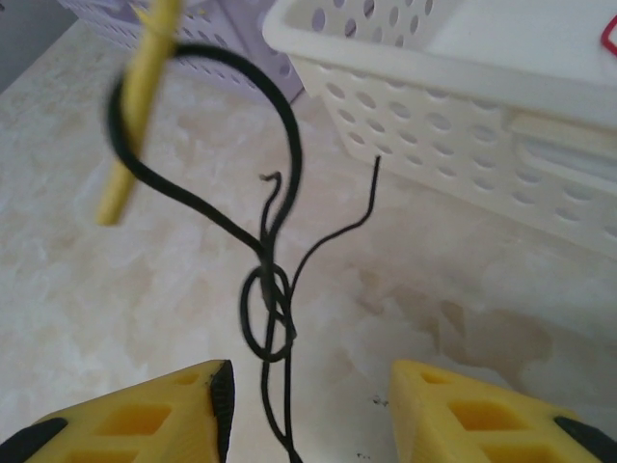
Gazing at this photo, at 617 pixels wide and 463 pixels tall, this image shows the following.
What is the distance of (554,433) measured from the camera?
0.059m

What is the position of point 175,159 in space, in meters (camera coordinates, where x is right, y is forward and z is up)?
(-0.087, 0.249, 0.050)

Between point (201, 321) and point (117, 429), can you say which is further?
point (201, 321)

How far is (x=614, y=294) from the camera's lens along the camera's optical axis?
5.17 inches

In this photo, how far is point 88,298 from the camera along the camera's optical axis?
218 mm

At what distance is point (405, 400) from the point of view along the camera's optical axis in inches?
3.12

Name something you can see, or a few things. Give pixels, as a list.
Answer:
- black cable (272,294)

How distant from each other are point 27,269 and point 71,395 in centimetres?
10.7

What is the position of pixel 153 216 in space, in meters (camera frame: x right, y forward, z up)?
(-0.095, 0.231, 0.012)

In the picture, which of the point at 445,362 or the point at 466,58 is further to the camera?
the point at 466,58

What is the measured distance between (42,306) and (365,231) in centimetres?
20.0

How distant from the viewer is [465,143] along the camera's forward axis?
0.122 m

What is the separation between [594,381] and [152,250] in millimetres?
210

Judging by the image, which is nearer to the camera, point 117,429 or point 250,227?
point 117,429

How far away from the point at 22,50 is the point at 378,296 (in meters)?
0.536

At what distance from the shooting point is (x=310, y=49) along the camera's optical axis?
0.397ft

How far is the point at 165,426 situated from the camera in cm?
6.2

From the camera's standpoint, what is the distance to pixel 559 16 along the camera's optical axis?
191mm
